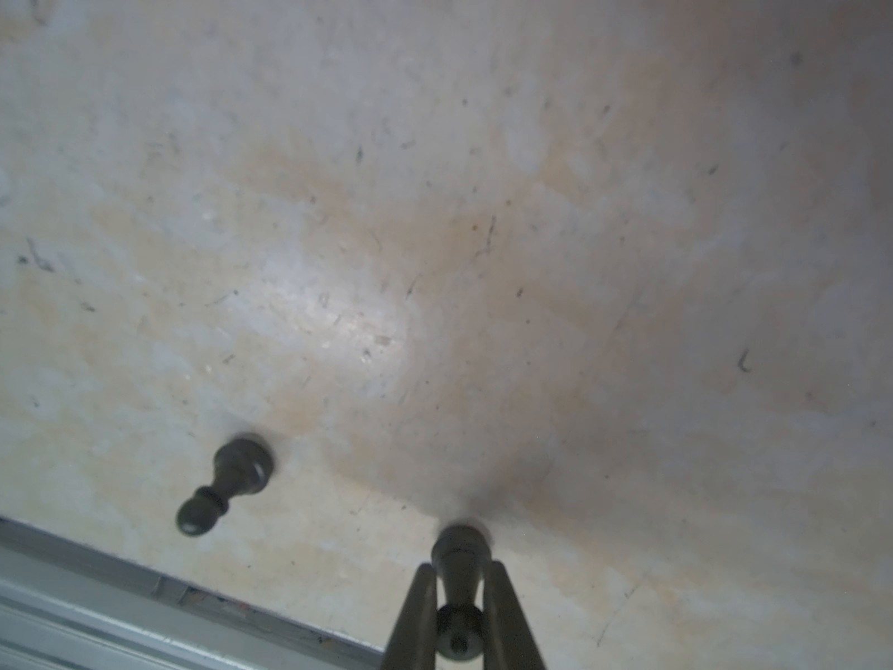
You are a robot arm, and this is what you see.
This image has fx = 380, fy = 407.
The forward offset of the held pawn seen at (457, 551) from the gripper's fingertips along the gripper's axis is 6 millimeters.
To line the gripper up with the held pawn seen at (457, 551), it needs to move 2 millimeters to the left.
